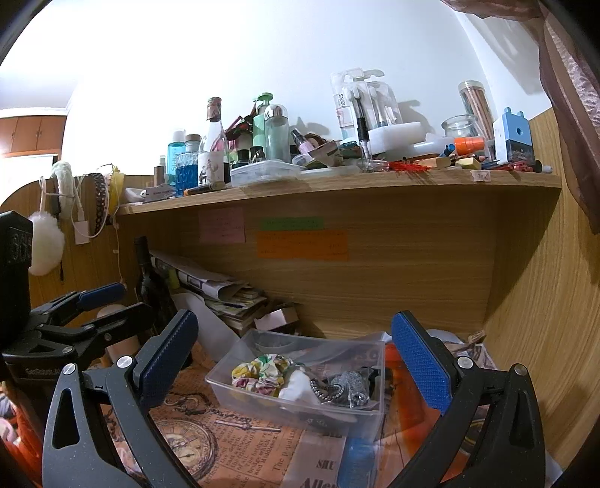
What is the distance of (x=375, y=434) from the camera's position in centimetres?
22.4

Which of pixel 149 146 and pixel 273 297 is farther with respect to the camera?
pixel 149 146

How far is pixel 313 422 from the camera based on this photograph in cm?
25.1

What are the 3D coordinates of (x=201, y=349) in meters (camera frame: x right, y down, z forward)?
(-0.177, 0.189, 0.386)

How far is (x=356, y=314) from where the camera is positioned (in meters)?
0.474

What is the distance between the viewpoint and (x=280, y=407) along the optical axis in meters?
0.257

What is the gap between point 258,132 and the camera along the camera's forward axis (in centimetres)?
39.1

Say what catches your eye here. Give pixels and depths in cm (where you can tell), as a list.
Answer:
- floral yellow scrunchie (261,372): 30.1 cm
- clear plastic box (240,394)
- cluttered shelf (338,184): 22.5 cm
- white puff (47,240)

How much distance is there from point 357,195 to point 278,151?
0.564 feet

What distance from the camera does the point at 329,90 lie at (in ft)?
1.351

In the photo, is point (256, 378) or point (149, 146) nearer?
point (256, 378)

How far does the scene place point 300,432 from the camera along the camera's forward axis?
0.258 metres

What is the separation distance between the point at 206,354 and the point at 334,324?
0.926ft

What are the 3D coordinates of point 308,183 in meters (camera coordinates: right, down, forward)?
(0.014, -0.069, 0.236)

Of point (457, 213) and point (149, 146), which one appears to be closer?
point (457, 213)

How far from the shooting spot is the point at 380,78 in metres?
0.327

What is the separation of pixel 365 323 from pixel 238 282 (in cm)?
30.5

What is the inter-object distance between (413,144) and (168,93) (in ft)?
2.544
